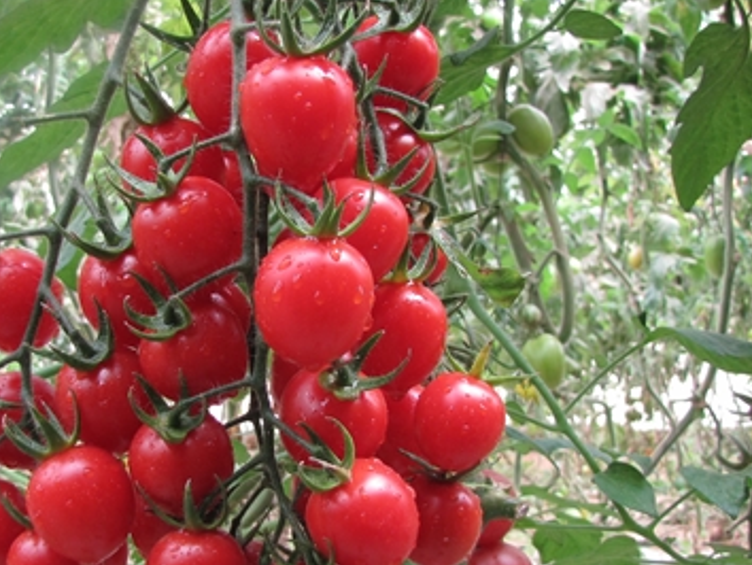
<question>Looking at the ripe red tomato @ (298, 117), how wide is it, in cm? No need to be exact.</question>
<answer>3 cm</answer>
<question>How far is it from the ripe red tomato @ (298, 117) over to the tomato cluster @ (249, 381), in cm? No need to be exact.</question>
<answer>6 cm</answer>
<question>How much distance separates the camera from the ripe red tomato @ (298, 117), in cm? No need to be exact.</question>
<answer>33 cm</answer>
